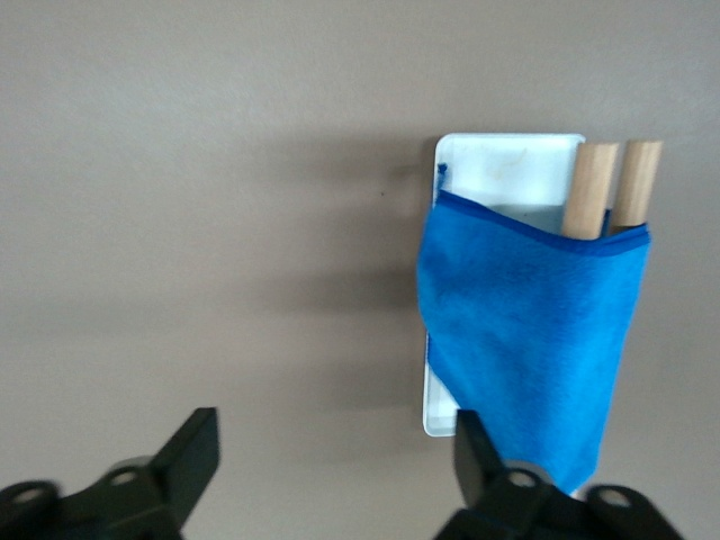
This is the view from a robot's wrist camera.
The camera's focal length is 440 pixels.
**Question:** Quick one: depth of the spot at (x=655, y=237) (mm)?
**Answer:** 341 millimetres

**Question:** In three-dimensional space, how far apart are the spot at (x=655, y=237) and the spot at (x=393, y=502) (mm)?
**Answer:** 315 millimetres

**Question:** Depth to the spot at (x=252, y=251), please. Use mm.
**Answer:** 318 millimetres

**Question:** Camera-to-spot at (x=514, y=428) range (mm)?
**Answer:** 237 millimetres

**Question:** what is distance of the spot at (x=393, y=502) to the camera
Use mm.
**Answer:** 393 millimetres

